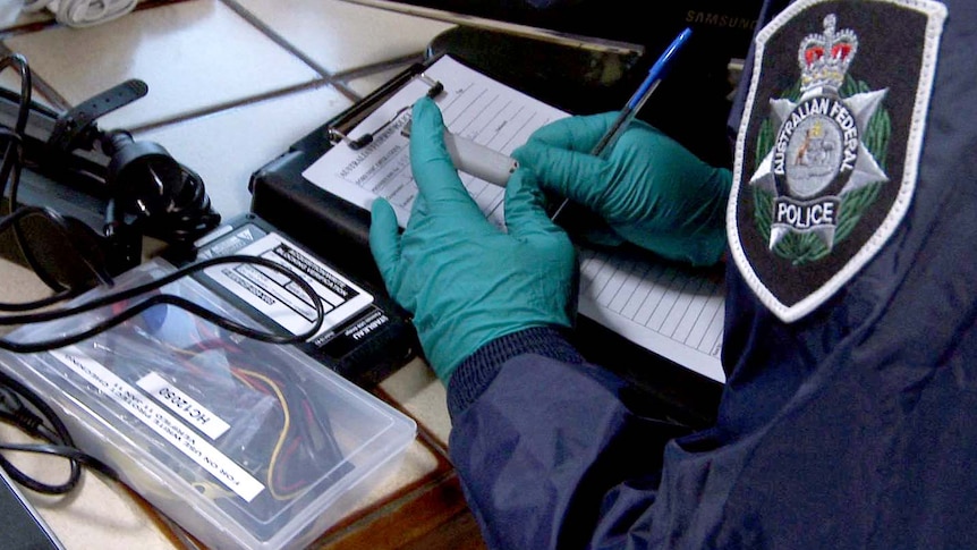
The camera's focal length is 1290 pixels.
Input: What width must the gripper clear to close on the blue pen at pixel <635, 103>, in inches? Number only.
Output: 0.3
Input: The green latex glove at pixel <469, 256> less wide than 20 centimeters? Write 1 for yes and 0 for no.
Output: 1
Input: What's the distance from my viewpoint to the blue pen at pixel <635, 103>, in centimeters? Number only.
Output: 78.9
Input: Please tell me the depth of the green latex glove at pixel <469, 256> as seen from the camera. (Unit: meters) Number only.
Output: 0.725
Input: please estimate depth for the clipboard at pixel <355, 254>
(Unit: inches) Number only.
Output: 29.8
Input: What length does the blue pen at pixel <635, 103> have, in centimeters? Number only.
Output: 14.3
